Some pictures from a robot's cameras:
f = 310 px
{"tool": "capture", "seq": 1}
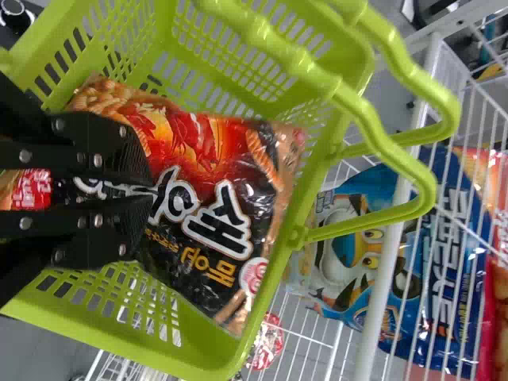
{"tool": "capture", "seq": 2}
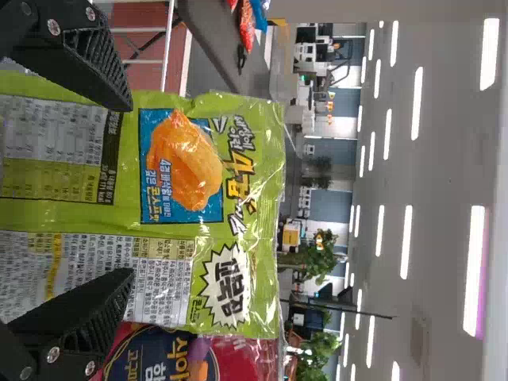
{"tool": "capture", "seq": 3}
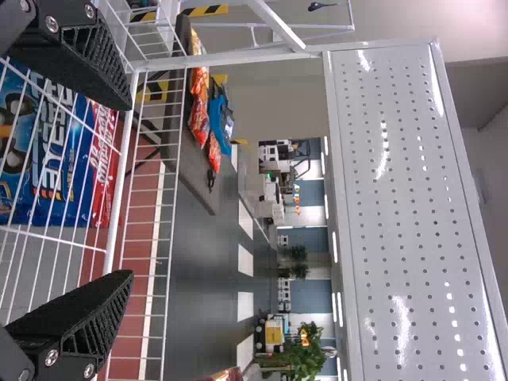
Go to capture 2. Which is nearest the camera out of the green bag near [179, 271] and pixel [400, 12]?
the green bag near [179, 271]
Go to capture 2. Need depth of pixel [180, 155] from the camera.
about 179 mm
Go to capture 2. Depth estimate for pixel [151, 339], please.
about 200 mm
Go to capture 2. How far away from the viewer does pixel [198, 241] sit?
about 184 mm
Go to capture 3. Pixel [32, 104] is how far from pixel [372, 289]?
about 528 mm
